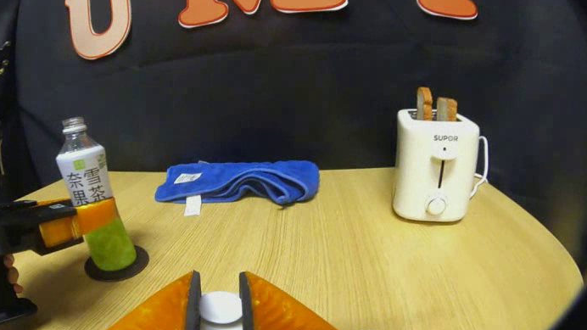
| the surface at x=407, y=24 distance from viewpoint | 47 centimeters. |
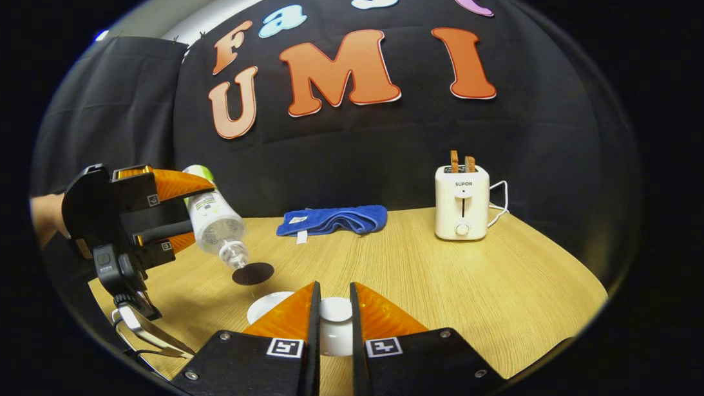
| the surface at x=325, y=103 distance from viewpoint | 62 centimeters. |
